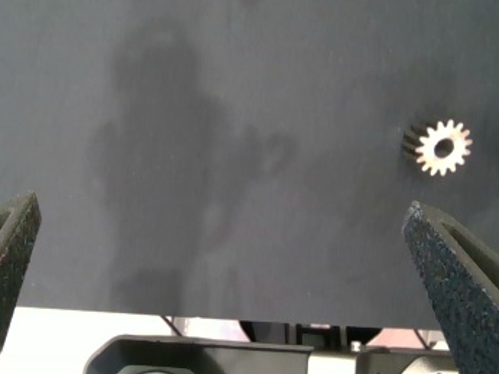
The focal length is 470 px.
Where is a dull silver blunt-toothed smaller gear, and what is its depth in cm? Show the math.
Position in the image: (436, 145)
Edges: (435, 127), (441, 174)
Size in the image = √((441 - 435)² + (174 - 127)²) = 47 px
True size ≈ 3.7 cm
Distance from the camera = focal length · true size / size in the image = 470 · 3.7 / 47 = 37.0 cm
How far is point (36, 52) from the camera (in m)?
0.34
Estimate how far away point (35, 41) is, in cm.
33.9
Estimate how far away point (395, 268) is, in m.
0.41
